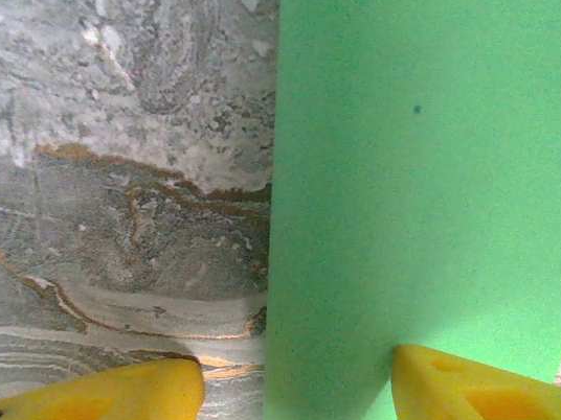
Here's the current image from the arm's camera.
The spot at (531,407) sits 6.5 centimeters from the camera.
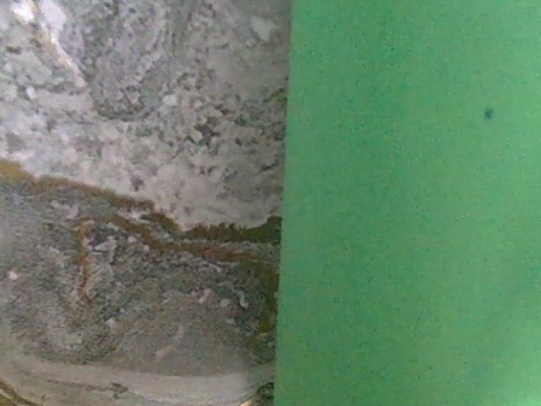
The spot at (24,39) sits 5.9 centimeters from the camera.
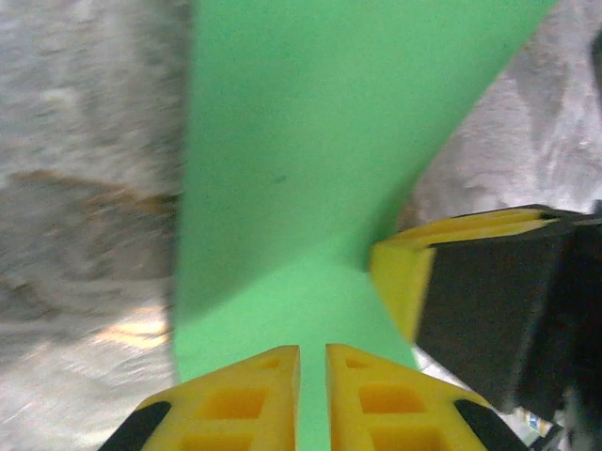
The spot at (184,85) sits 9.2 centimeters from the camera.
